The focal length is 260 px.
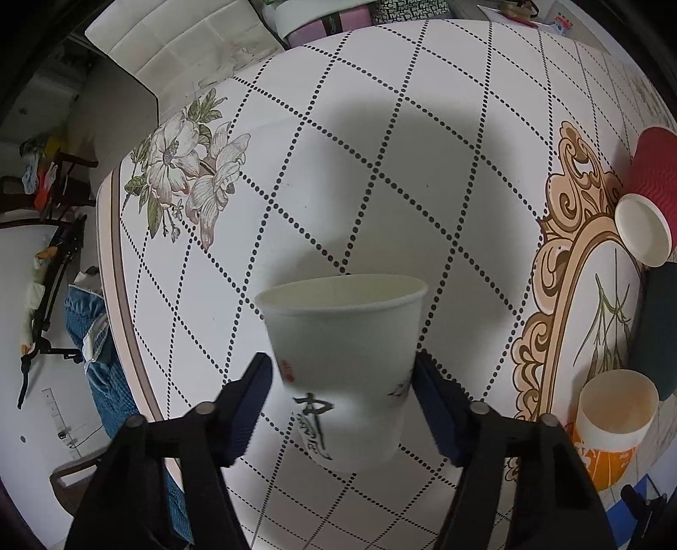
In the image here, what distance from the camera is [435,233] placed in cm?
15.4

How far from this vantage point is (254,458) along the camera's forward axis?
0.614ft

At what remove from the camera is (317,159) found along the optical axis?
0.163 meters

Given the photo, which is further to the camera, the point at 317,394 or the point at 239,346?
the point at 239,346

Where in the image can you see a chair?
(185, 46)

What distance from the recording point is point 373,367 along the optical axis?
0.278 feet

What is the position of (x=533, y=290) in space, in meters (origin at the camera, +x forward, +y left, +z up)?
(0.145, -0.135, -0.002)

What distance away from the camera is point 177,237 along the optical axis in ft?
0.607

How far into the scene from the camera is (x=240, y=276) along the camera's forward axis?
0.177 metres

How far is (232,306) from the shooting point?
17.9cm

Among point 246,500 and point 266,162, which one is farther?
point 246,500

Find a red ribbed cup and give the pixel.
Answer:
(652, 190)

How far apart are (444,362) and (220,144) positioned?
23.8 centimetres

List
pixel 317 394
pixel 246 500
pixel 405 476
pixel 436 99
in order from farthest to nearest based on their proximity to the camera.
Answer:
pixel 246 500
pixel 405 476
pixel 436 99
pixel 317 394

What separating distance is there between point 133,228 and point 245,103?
6.39 inches

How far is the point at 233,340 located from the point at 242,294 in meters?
0.037

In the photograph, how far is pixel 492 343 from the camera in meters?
0.152

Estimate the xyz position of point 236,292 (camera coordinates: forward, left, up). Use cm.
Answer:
(17.8, 7.5, -0.3)

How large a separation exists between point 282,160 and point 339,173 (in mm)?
44
